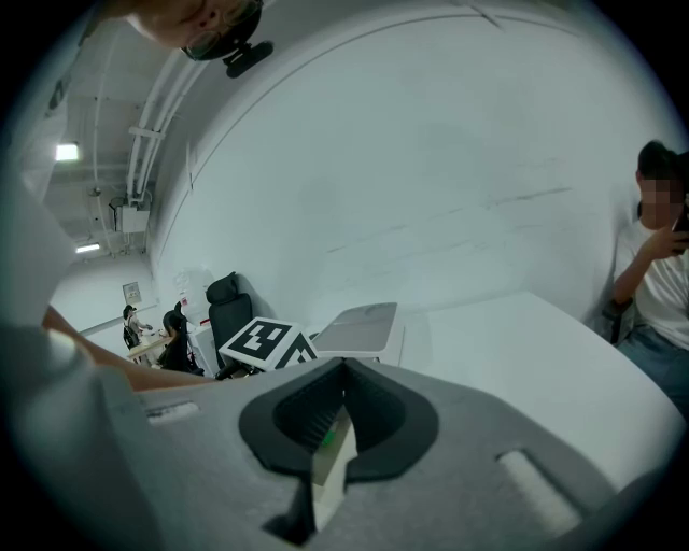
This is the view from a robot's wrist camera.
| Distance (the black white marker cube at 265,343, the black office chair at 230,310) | 97.0 cm |
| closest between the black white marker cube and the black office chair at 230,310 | The black white marker cube |
